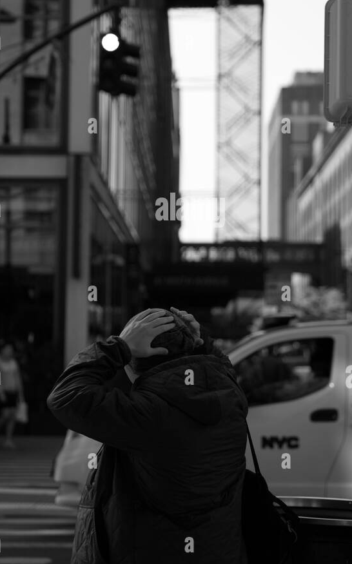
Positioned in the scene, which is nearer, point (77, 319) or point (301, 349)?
point (301, 349)

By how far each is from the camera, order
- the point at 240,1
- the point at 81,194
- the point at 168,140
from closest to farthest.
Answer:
1. the point at 81,194
2. the point at 240,1
3. the point at 168,140

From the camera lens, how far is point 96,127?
25.2 meters

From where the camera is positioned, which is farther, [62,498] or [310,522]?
[62,498]

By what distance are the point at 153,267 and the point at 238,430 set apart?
40.3 m

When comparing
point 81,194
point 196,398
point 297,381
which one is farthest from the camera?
point 81,194

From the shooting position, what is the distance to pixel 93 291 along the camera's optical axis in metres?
8.41

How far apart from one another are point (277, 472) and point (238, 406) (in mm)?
6079

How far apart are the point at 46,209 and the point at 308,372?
1482 cm

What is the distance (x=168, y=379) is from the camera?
3.83m

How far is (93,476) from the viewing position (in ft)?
13.2

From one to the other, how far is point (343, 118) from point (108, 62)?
32.0 feet

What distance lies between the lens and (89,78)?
959 inches

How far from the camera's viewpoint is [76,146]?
955 inches

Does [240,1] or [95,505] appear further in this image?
[240,1]

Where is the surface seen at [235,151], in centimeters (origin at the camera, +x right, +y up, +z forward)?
(411, 902, 7868)

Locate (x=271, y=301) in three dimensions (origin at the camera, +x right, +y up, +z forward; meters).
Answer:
(4.62, -0.97, 55.71)

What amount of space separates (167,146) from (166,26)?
41.9ft

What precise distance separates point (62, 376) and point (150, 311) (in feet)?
1.31

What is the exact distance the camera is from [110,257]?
99.7 feet

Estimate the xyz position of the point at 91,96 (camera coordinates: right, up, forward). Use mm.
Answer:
(-1833, 4011, 24645)

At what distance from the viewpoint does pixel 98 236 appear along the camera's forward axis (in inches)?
1058

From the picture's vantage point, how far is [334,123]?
16.1 ft
